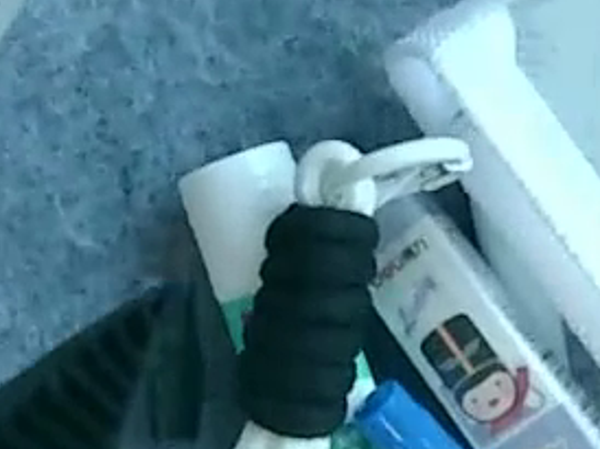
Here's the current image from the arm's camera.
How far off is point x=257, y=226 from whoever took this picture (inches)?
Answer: 6.1 in
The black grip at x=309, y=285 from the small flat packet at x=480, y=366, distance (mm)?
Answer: 36 mm
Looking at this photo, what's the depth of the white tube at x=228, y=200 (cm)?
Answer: 15.5 cm
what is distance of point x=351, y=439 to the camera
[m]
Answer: 0.159 m
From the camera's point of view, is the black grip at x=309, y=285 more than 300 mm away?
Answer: No
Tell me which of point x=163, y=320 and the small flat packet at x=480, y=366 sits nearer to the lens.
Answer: Point x=163, y=320
